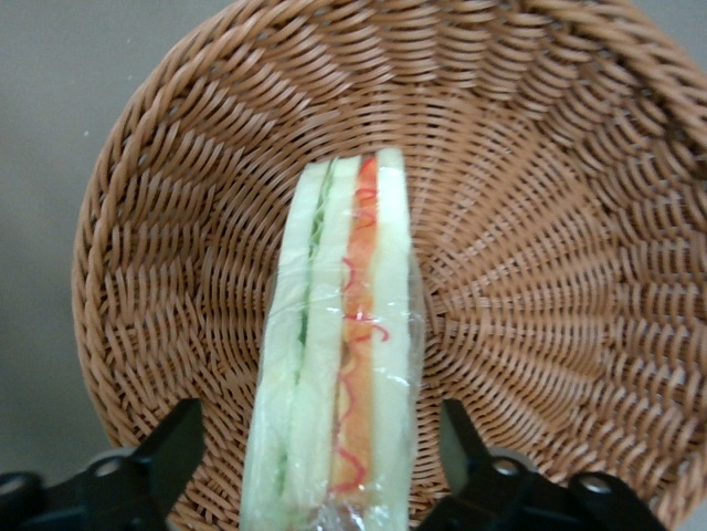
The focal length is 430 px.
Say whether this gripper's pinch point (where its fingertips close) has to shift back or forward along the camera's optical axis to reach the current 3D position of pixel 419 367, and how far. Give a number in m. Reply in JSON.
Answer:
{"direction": "back", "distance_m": 0.020}

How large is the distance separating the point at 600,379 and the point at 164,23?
288 millimetres

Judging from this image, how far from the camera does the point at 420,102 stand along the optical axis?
0.200m

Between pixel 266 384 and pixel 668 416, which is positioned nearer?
pixel 266 384

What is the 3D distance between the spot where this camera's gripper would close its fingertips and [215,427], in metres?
0.099

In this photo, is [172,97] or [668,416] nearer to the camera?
[172,97]

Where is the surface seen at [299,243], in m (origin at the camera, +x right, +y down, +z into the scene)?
(-0.022, -0.011, 0.166)

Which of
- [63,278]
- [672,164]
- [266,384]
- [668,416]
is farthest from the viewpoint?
[63,278]

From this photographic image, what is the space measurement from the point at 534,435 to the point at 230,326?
173 millimetres

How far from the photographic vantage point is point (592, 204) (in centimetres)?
20.4

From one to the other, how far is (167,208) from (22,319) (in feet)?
0.436

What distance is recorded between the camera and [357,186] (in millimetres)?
176

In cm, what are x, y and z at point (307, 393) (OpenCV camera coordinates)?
(-1.5, 3.8, 13.2)

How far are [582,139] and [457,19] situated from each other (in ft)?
0.256

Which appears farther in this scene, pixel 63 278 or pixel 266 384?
pixel 63 278

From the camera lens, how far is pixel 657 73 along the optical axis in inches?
5.97

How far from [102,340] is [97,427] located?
10.4cm

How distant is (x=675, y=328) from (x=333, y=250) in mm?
158

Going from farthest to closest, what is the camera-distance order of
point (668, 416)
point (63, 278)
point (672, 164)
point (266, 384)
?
point (63, 278) > point (668, 416) > point (672, 164) > point (266, 384)

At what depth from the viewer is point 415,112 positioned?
0.201 meters

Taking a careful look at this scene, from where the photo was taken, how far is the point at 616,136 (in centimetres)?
17.9

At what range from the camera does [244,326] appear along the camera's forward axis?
0.754ft

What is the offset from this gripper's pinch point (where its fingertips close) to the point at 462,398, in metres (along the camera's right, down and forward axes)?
(0.068, 0.015, 0.062)

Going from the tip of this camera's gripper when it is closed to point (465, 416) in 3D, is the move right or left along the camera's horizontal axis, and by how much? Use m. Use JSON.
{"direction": "right", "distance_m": 0.046}

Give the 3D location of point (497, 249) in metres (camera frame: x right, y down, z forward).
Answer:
(0.069, -0.011, 0.208)

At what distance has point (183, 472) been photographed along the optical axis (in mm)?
134

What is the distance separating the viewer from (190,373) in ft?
0.744
